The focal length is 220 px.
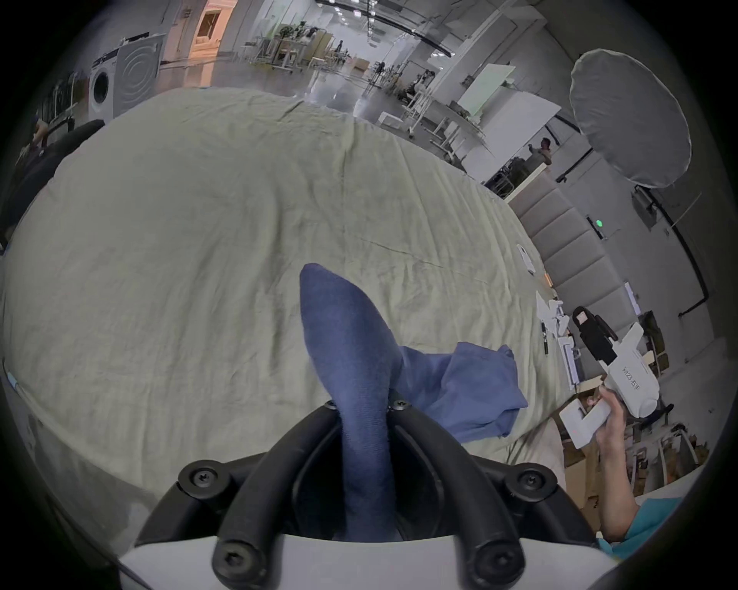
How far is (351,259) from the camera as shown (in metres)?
0.34

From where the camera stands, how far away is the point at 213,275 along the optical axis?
0.743 ft

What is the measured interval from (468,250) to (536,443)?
0.54 meters

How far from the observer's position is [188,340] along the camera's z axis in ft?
0.59

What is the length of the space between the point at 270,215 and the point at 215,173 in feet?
0.53

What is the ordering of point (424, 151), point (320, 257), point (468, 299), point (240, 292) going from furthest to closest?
point (424, 151) → point (468, 299) → point (320, 257) → point (240, 292)

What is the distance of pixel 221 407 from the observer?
0.557 feet

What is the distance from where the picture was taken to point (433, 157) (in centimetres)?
87.1

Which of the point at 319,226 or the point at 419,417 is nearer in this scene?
the point at 419,417

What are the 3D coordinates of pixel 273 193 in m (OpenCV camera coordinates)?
(-0.166, -0.179, 0.330)

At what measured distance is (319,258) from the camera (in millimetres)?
310

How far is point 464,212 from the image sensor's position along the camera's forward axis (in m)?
0.67

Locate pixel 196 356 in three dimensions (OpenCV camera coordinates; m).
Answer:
(-0.182, 0.064, 0.179)

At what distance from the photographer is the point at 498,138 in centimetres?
222.8

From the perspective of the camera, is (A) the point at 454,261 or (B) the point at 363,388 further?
(A) the point at 454,261

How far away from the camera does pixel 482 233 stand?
0.66 metres

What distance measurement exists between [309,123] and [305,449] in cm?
78.4

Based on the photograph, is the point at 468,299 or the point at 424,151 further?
the point at 424,151

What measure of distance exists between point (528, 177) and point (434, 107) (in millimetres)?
2396

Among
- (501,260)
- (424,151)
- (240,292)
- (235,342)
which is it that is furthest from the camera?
(424,151)

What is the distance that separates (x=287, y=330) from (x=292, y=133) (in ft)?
1.77

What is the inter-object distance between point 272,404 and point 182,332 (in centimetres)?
12.9

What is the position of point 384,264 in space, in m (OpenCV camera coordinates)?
(0.025, -0.052, 0.363)
